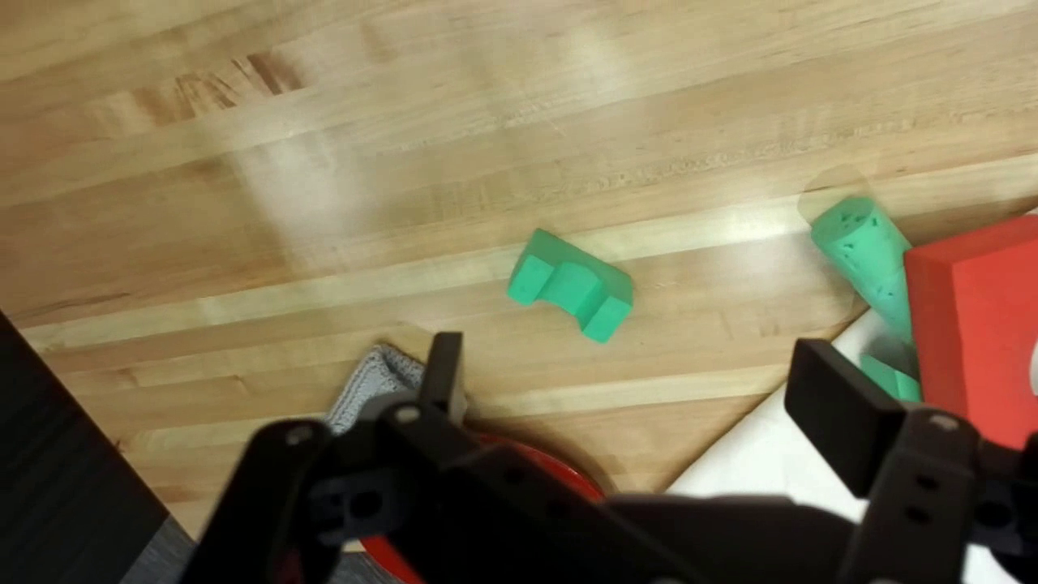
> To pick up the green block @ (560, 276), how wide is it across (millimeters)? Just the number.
40
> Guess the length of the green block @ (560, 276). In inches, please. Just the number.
3.1
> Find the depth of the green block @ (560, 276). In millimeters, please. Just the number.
390
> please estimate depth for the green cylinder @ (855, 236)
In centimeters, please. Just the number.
33.2
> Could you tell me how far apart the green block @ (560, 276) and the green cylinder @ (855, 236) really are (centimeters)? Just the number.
17.2
